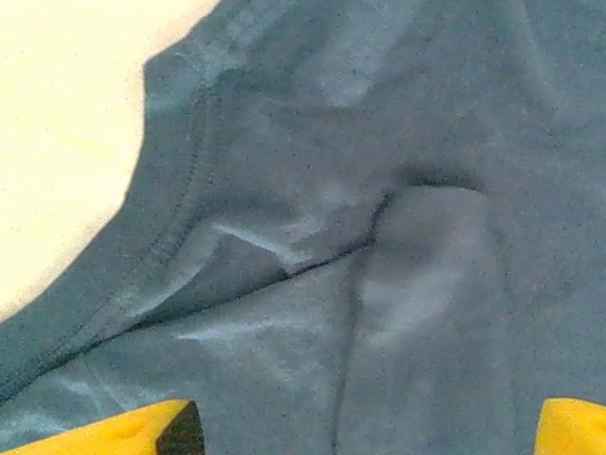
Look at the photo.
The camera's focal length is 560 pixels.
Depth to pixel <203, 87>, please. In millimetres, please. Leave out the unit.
199
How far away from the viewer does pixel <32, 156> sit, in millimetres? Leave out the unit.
201
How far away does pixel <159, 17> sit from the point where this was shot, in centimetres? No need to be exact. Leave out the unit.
20
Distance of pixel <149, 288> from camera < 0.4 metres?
Yes.
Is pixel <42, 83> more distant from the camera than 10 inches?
No.
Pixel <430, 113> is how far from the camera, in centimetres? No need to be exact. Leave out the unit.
20
